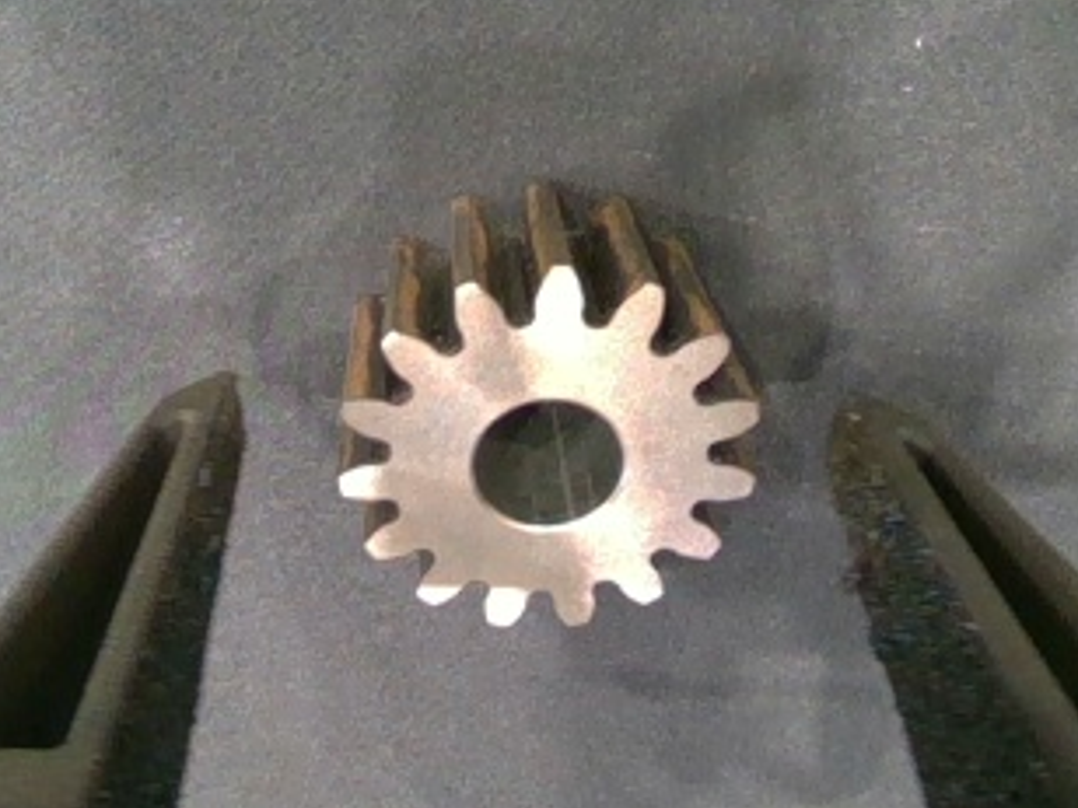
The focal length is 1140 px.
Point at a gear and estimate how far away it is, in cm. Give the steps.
Pixel: (547, 400)
Opposite edges: (344, 405), (757, 405)
Apparent span = 757 - 344 = 413 px
Actual span: about 4.0 cm
Depth = focal length * actual span / apparent span = 1140 * 4.0 / 413 = 11.0 cm
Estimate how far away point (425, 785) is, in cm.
17.5
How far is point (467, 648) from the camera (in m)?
0.16
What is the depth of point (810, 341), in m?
0.14
